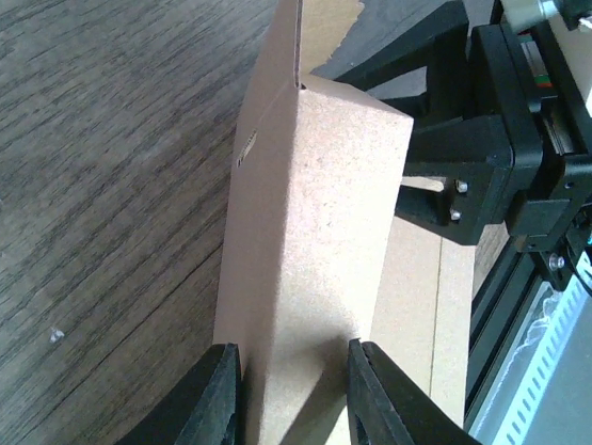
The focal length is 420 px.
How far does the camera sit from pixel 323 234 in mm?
87

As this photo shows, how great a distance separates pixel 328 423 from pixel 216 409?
30mm

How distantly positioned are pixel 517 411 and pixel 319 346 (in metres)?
0.343

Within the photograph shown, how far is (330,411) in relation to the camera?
0.092 meters

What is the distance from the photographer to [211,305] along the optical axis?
0.206 metres

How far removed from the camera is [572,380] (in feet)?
1.319

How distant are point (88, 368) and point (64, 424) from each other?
23 millimetres

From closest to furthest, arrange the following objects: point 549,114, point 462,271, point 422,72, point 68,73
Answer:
point 549,114 < point 68,73 < point 462,271 < point 422,72

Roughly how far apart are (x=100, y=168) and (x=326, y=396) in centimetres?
14.0

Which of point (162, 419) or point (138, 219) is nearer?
point (162, 419)

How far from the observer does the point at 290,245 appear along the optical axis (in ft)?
0.277

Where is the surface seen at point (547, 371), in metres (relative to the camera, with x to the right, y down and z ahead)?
(0.227, 0.134, 0.377)

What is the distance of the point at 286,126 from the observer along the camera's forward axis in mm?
87

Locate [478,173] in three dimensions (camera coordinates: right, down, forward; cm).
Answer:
(6.3, -1.7, 14.4)

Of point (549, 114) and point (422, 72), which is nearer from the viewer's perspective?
point (549, 114)

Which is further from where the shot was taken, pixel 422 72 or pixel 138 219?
pixel 422 72

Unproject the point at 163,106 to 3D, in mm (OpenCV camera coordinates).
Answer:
(-62, -54, 193)

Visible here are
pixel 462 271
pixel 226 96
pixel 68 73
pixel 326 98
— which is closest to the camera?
pixel 326 98

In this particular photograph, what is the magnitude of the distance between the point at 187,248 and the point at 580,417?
431 mm

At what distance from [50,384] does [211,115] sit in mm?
138

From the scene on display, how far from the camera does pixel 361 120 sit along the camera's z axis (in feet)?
0.283

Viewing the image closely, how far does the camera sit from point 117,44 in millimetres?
182

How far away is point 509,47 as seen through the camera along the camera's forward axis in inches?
6.14
